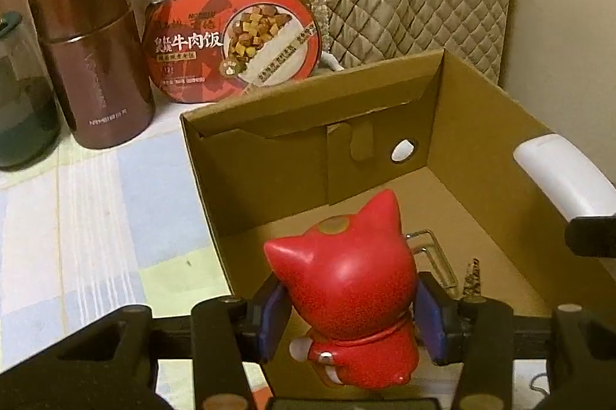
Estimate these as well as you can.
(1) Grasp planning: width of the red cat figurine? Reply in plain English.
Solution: It's about 0.038 metres across.
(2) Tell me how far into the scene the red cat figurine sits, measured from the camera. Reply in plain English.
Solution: 0.129 metres, roughly.
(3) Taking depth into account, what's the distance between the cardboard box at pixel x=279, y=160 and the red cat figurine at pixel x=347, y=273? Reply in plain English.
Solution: About 0.209 metres apart.
